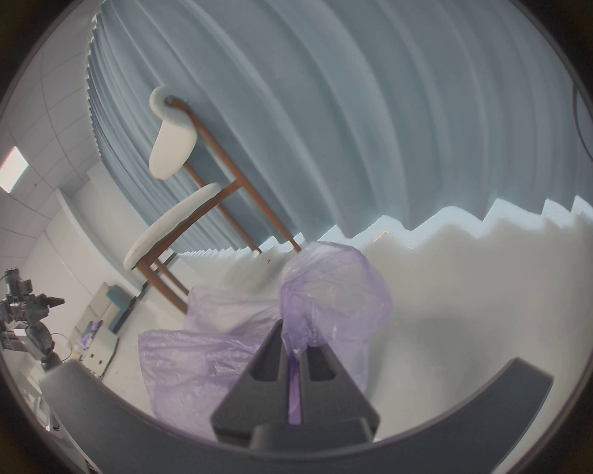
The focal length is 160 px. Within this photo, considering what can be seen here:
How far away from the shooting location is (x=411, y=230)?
17.00 inches

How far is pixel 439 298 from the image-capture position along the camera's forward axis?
0.880 feet

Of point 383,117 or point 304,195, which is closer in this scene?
point 383,117

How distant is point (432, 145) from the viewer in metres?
0.289

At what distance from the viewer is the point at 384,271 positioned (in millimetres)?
410

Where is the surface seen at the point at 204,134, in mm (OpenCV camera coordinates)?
(-286, -318, 401)

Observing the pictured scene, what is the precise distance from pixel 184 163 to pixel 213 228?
1.593 feet

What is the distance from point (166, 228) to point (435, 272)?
65.2cm

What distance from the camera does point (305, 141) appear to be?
0.383 meters

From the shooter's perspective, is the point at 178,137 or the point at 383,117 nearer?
the point at 383,117

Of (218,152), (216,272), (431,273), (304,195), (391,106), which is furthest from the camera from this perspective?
(216,272)

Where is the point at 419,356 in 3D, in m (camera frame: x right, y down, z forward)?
(0.241, 0.233, 0.218)

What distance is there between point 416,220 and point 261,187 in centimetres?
52.0

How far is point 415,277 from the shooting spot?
1.112ft

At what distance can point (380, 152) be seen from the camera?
1.138ft

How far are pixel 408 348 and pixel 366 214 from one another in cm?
41.0

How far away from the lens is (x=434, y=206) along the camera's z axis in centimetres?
39.7

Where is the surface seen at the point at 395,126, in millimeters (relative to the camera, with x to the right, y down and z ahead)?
(218, -243, 274)

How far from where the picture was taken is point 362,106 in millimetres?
286

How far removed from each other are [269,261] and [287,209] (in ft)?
0.994

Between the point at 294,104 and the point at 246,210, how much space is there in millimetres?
525

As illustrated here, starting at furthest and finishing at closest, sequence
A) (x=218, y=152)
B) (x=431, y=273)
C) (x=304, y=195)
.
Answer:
1. (x=304, y=195)
2. (x=218, y=152)
3. (x=431, y=273)

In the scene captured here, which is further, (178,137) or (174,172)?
(174,172)
